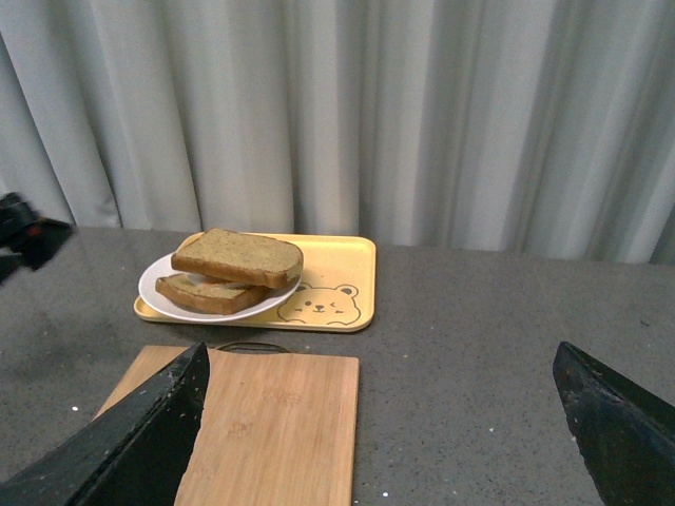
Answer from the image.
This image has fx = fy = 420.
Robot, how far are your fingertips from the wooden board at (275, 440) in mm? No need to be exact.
307 mm in a straight line.
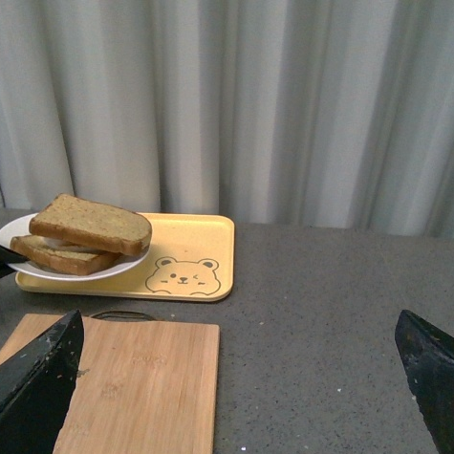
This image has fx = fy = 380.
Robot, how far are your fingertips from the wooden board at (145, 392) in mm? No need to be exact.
306 mm in a straight line.
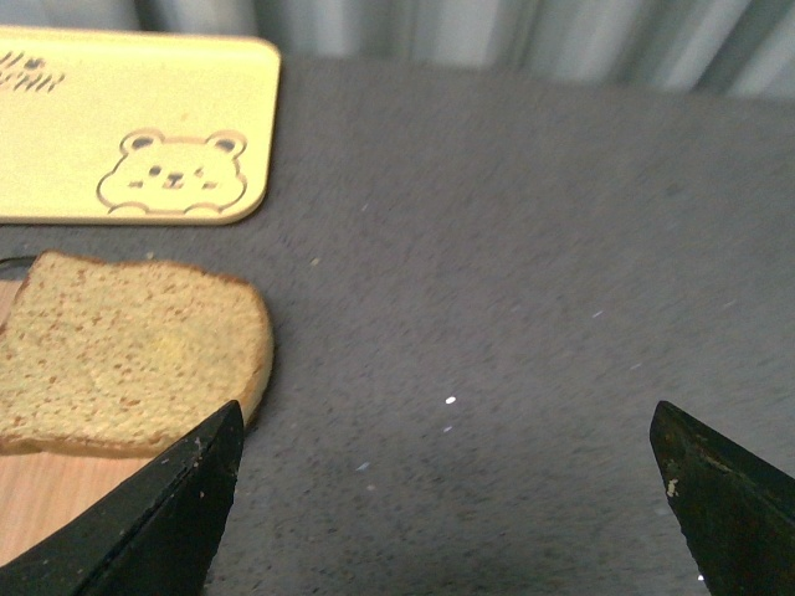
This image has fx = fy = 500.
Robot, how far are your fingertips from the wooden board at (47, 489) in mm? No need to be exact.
233 mm in a straight line.
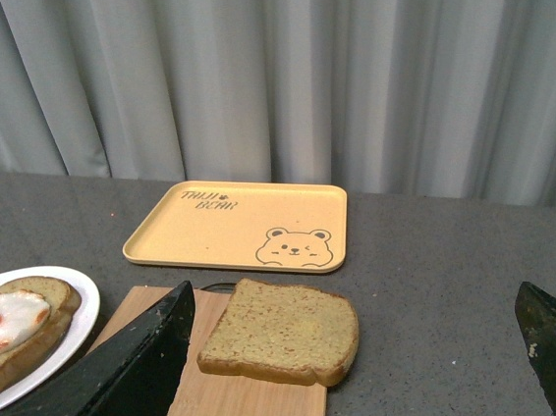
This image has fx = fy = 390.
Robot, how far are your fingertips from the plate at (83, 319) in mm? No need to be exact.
398 mm in a straight line.
